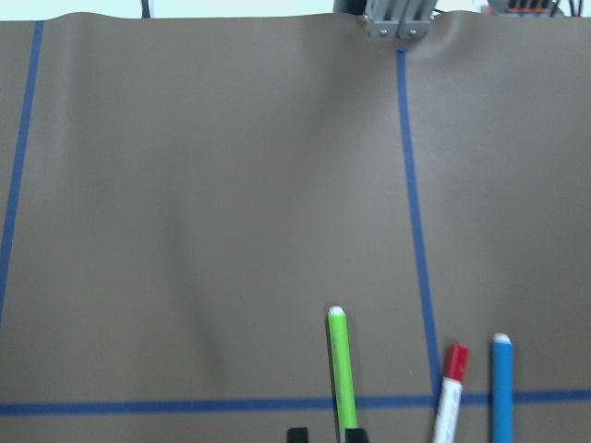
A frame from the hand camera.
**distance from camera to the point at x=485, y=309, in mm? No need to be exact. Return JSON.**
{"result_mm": 399}

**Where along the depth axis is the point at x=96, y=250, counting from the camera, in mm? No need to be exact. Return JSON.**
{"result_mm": 409}

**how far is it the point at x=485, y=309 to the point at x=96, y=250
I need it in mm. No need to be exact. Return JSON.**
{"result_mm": 371}

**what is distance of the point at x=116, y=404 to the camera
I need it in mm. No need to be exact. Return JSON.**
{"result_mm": 374}

